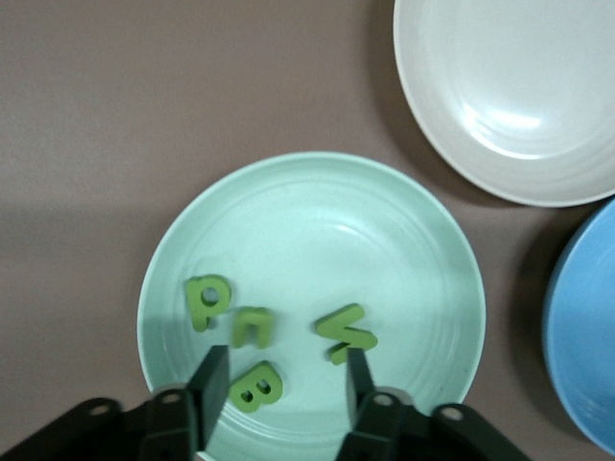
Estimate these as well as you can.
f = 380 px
What distance separates the surface at <206, 49> from the camera in inches? around 8.5 inches
What's the distance from my viewpoint to the surface at <316, 223> in inches? around 8.7 inches
What's the depth of the surface at <28, 58> in this frame in inches? around 8.2 inches
Has the surface at <578, 317> got more than 6 inches of space between it and the camera? Write 1 for yes and 0 for no. 1
